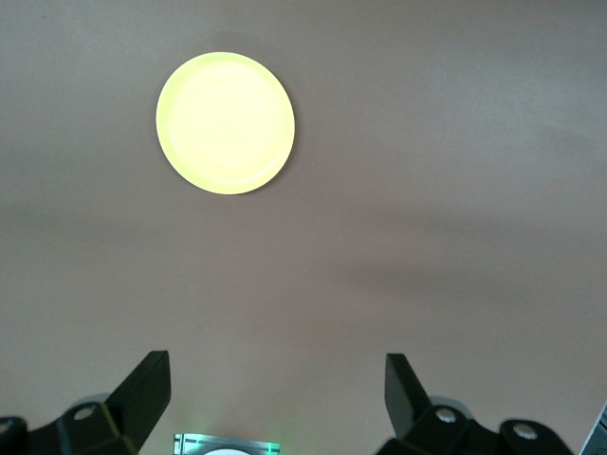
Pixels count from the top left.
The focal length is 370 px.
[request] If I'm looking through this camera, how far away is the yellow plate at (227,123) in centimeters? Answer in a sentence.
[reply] From the viewpoint of this photo, the yellow plate at (227,123) is 50.7 cm away.
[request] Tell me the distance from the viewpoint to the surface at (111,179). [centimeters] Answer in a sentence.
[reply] The picture puts the surface at (111,179) at a depth of 52.8 cm.
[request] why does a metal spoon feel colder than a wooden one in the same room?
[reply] Metal conducts heat away from your hand faster than wood does.
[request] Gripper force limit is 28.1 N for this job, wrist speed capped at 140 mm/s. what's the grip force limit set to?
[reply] 28.1 N
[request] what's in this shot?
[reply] A round yellow-green plate-like disc on a plain greyish surface, with two black gripper fingers and part of a teal-edged object along the bottom.
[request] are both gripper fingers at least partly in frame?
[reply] Yes, both are
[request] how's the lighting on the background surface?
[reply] It's fairly dim and uneven, with soft shadows across the surface.
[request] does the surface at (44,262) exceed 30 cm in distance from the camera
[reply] yep
